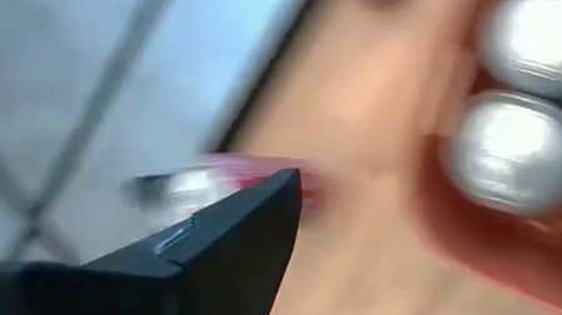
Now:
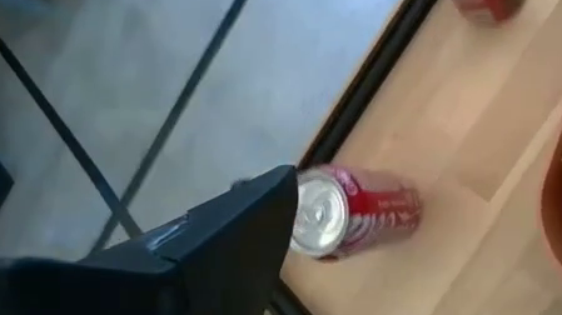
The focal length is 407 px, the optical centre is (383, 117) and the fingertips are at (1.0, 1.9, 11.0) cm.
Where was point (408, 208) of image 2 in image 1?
[310, 192]
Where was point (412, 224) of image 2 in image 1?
[314, 208]
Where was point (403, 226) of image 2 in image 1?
[307, 210]
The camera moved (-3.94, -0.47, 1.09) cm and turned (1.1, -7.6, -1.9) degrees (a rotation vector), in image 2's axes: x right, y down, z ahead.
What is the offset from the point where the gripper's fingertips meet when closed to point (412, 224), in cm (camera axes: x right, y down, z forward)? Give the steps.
Match in image 1: (314, 208)
Lens distortion: small
Without the rotation = (314, 208) rotated by (-1.1, 7.6, 1.9) degrees = (365, 213)
Parallax in x = 365 − 412 = -47 px
Pixels from centre = 365 − 383 = -18 px
Depth = (focal length × move right − pixels from centre × move ahead) ÷ parallax = (407 × (-3.94) − (-18) × 1.09) ÷ (-47) = (-1603.58 − (-19.62)) ÷ (-47) = -1583.96 ÷ (-47) = 33.7 cm
Right of the camera = (x − centre x) × depth ÷ focal length = (412 − 383) × 33.7 ÷ 407 = 2.4 cm
Down from the camera = (y − centre y) × depth ÷ focal length = (224 − 117) × 33.7 ÷ 407 = 8.9 cm
Offset = (right, down, depth) − fingertips = (2.4, 8.9, 33.7) − (1.0, 1.9, 11.0) = (1.4, 7.0, 22.7) cm
Is that point where the fingertips would close? no
